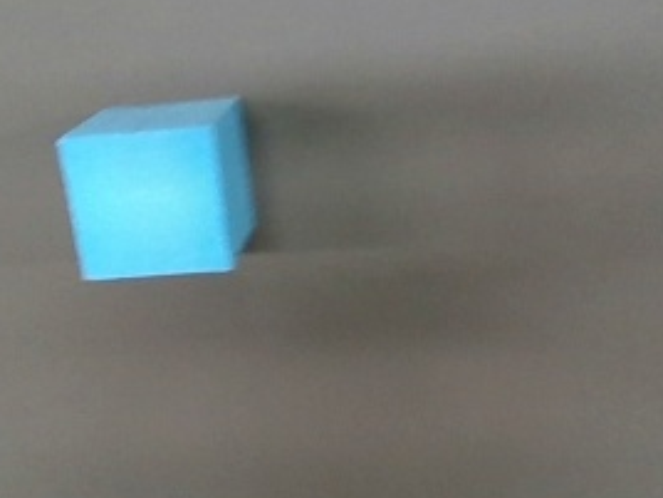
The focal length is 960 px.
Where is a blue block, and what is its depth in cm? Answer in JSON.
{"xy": [157, 182], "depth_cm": 37.5}
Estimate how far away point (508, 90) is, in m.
0.415
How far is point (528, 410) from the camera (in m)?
0.462
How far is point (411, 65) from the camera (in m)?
0.415
